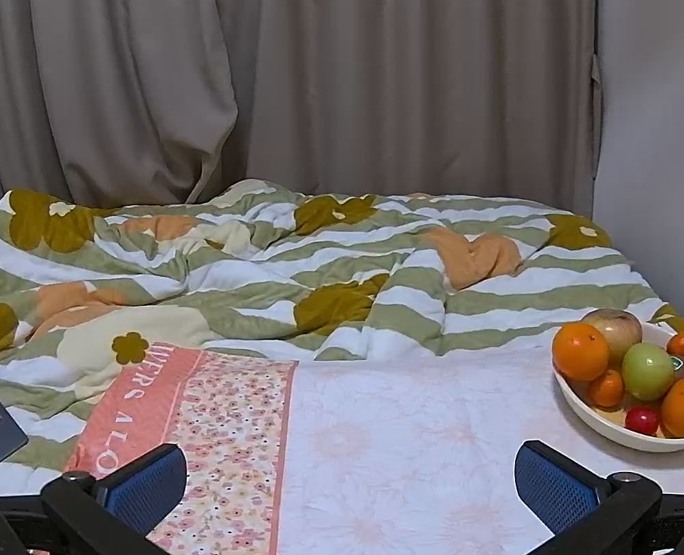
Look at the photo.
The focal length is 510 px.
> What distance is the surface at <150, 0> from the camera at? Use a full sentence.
The distance from the camera to the surface at <150, 0> is 1.20 m.
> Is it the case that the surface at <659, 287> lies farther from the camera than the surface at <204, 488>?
Yep
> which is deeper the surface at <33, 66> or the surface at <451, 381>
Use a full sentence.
Of the surface at <33, 66> and the surface at <451, 381>, the one sitting further away is the surface at <33, 66>.
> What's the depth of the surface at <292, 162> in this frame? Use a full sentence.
In this image, the depth of the surface at <292, 162> is roughly 1.58 m.
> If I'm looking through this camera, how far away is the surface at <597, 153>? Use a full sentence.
Looking through the camera, the surface at <597, 153> is about 1.43 m away.
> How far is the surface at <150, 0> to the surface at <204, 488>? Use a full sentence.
The distance from the surface at <150, 0> to the surface at <204, 488> is 1.32 m.
